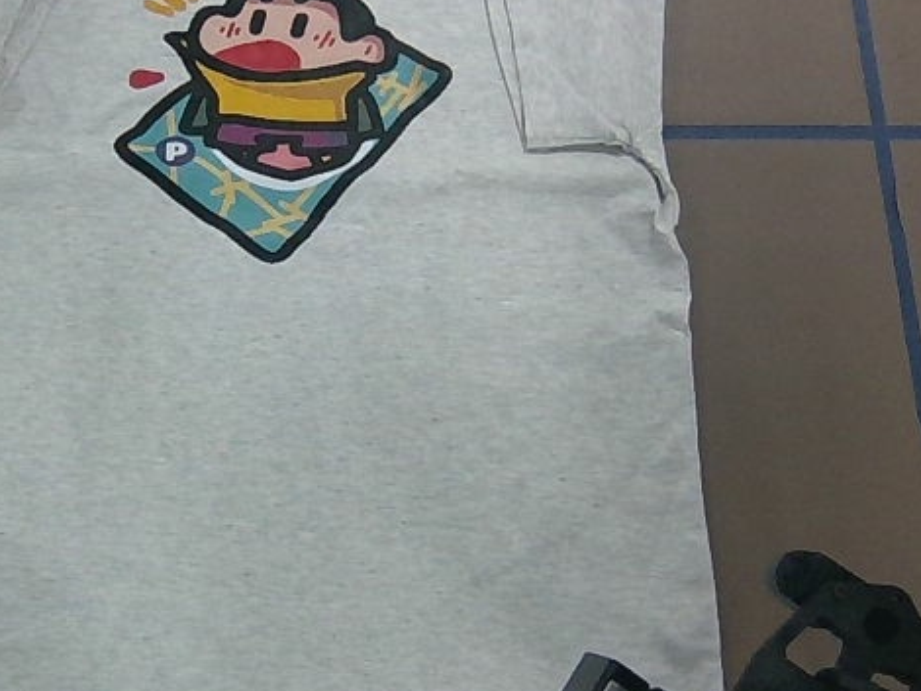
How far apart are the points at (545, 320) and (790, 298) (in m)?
0.156
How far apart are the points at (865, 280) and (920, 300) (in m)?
0.036
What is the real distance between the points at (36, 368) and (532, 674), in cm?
34.5
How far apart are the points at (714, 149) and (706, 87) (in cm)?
4.7
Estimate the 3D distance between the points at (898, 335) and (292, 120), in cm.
40.6
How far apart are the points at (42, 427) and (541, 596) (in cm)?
31.2
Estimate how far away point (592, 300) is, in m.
0.858
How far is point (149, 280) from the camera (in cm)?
85.8
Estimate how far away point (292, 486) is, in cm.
81.7
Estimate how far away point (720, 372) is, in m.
0.845
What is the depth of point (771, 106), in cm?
90.8
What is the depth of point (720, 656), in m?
0.782
